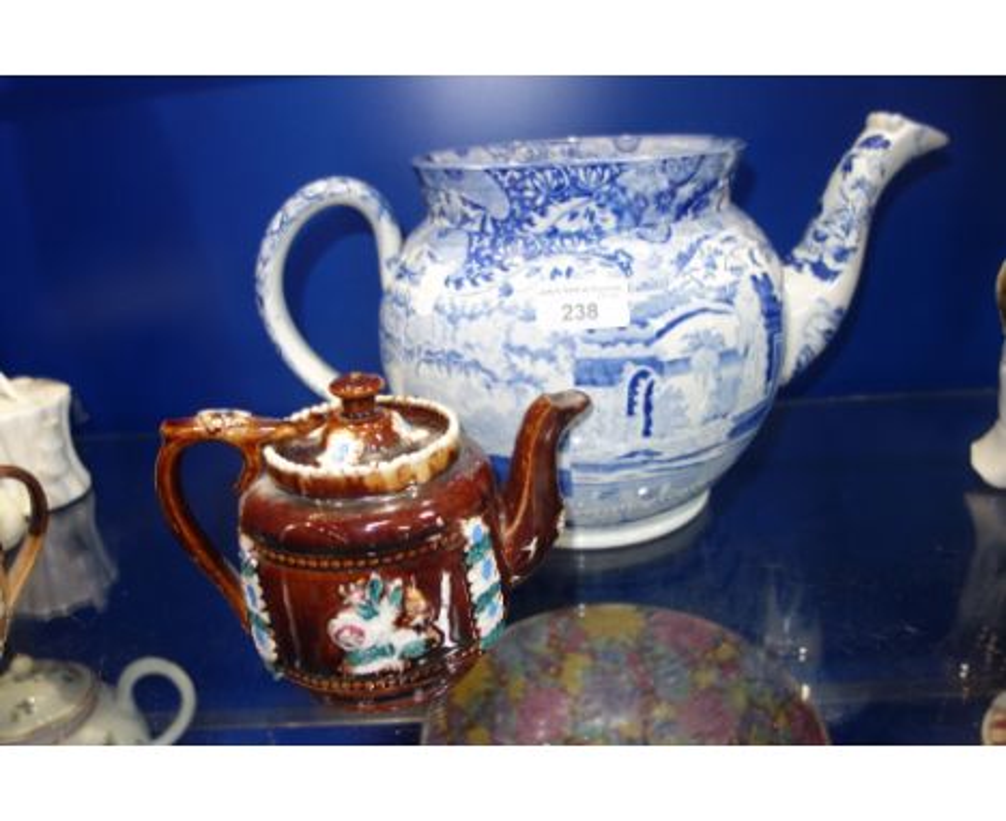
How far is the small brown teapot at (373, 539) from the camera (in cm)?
58.6
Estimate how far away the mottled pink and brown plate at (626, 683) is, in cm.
67.0
